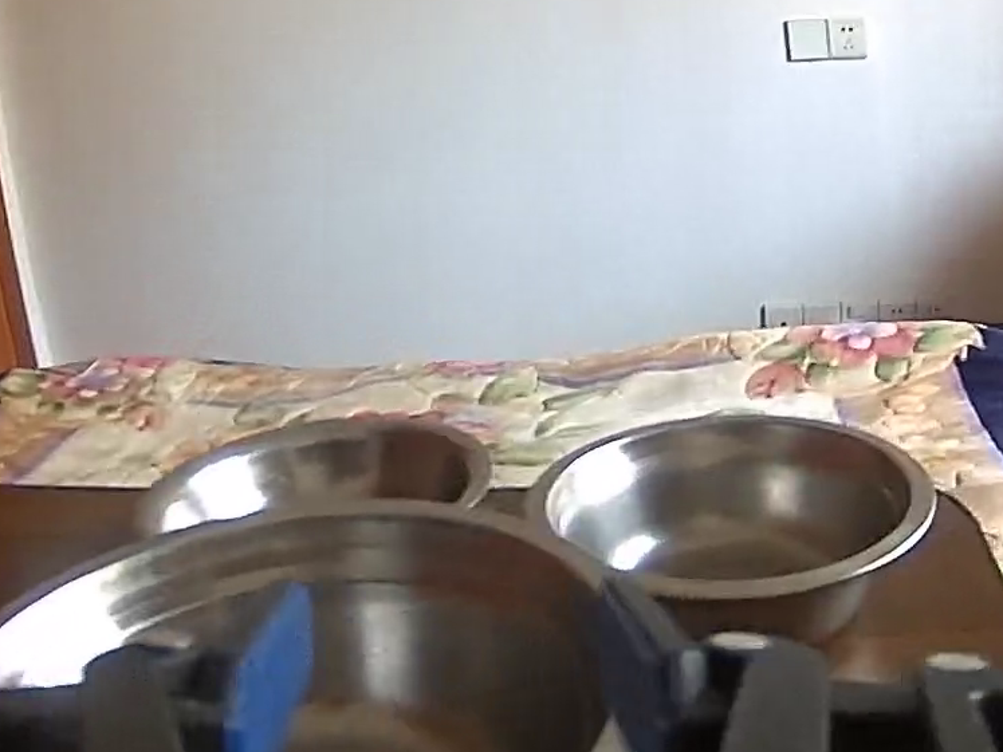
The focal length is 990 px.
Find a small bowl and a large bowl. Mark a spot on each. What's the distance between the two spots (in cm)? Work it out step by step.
Small bowl: at (314, 463), depth ≈ 39.6 cm
Large bowl: at (455, 741), depth ≈ 25.5 cm
Gap across the image ≈ 8.5 cm
Depth gap = 39.6 - 25.5 = 14.1 cm
Total distance = √(gap across the image² + depth gap²) = √(8.5² + 14.1²) = 16.5 cm
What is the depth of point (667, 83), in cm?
196.3
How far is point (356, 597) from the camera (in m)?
0.269
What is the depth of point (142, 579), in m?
0.237
